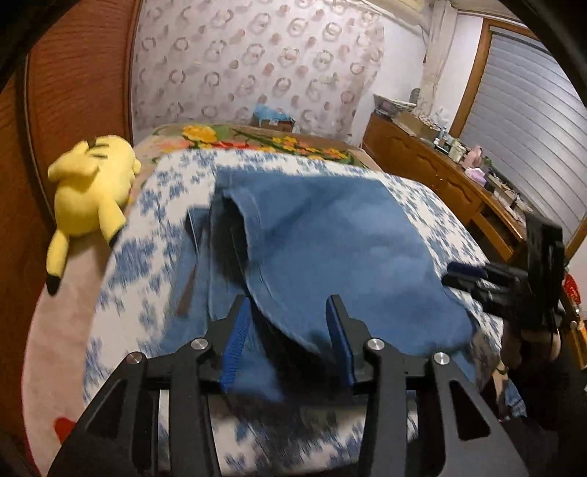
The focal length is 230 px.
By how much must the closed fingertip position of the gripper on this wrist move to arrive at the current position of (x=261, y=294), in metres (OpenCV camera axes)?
(-0.019, -0.001, 0.030)

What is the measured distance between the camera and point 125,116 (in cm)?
77.2

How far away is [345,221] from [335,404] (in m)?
0.17

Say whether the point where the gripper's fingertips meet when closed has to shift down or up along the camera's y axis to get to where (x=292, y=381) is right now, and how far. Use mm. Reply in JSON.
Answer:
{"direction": "down", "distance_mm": 63}

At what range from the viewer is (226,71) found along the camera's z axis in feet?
4.78

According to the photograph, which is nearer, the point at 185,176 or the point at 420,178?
the point at 185,176

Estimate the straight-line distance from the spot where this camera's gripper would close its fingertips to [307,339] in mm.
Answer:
27

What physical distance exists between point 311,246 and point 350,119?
2278 millimetres

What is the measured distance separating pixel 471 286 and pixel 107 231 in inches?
23.45

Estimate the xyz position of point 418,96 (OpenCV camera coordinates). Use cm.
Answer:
(131.6, -151.7, 163.2)

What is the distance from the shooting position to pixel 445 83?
52.54 inches

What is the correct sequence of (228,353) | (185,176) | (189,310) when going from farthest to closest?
(185,176), (189,310), (228,353)

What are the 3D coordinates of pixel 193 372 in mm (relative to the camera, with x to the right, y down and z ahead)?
(-31, 41, 61)

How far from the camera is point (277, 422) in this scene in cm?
12.9

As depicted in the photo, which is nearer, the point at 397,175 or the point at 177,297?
the point at 177,297

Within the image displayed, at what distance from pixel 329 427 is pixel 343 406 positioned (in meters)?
0.02

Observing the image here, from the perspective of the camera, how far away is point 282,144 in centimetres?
123.4

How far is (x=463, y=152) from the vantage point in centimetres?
130.1

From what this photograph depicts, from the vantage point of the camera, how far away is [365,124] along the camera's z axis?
2053 mm

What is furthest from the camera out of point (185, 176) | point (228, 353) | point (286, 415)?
point (185, 176)

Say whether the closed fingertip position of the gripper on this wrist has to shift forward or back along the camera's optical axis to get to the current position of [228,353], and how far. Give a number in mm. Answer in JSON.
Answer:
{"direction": "back", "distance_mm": 54}

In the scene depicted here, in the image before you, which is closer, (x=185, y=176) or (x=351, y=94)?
(x=185, y=176)

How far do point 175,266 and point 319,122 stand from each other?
219.5 cm

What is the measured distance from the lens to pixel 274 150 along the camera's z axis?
3.759 ft

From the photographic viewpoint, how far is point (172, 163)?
1.119ft

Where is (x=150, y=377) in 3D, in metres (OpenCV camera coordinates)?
(-0.050, 0.047, 0.060)

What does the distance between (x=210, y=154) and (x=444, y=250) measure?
1.536 feet
